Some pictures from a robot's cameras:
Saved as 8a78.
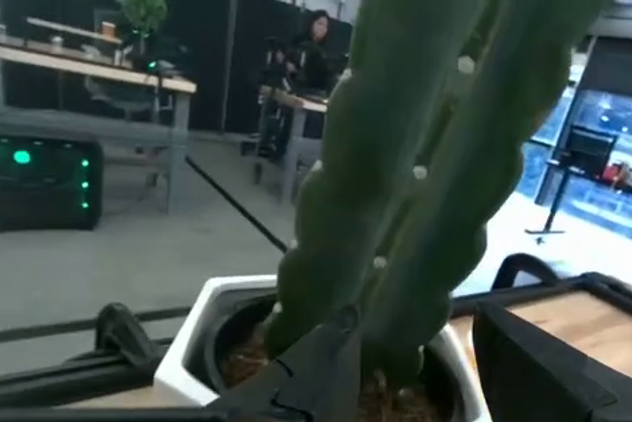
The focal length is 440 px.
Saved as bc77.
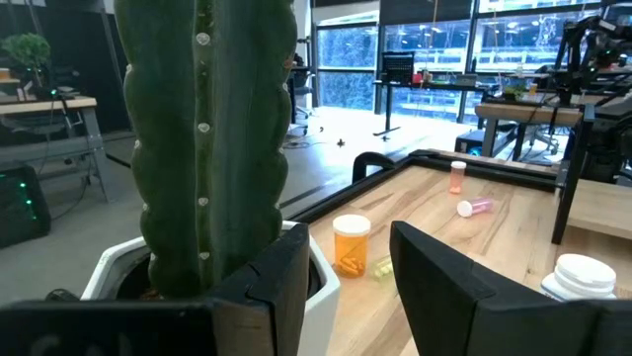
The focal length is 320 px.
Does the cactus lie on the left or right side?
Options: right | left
left
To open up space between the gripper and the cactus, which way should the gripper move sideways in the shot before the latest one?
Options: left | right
left
